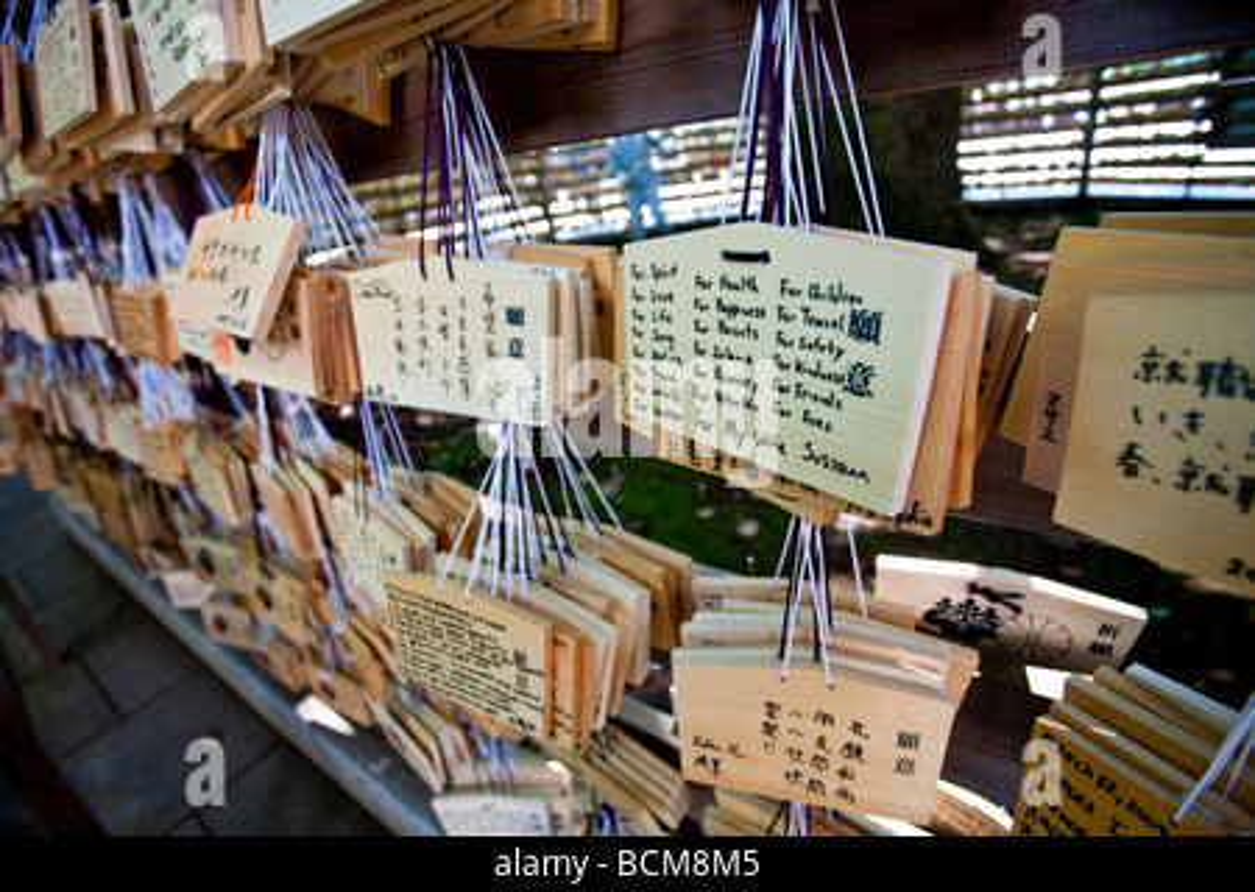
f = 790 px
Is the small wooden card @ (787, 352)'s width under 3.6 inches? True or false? False
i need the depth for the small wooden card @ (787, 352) ~12.8 inches
